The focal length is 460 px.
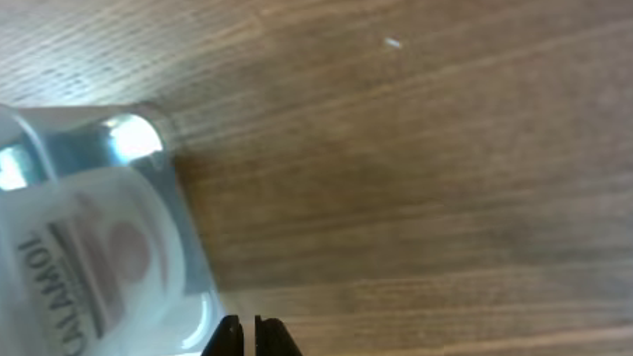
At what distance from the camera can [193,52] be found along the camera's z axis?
167 millimetres

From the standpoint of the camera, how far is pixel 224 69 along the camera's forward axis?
0.166m

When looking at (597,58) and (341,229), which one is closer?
(597,58)

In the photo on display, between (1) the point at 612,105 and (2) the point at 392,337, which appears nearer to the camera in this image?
(1) the point at 612,105

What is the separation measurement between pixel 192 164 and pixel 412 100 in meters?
0.086

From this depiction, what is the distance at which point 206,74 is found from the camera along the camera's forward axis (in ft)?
0.550

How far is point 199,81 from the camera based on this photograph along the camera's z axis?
0.554 feet

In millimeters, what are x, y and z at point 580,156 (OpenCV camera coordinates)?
(79, -7, 148)

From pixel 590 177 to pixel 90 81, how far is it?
0.603 feet

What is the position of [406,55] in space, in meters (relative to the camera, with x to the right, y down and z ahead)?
(0.029, -0.040, 0.152)

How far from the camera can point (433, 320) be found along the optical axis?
170 mm

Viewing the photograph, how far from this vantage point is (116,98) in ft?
0.583

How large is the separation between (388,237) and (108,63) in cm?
12.9

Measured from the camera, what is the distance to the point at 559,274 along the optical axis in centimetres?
15.7

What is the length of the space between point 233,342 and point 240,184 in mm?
101

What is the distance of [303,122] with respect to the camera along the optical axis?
16.4 centimetres

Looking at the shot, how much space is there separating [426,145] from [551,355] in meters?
0.082

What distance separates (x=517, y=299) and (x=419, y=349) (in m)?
0.039

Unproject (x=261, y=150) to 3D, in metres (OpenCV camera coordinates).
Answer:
(-0.021, -0.010, 0.169)

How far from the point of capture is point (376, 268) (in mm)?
170

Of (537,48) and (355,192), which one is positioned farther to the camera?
(355,192)
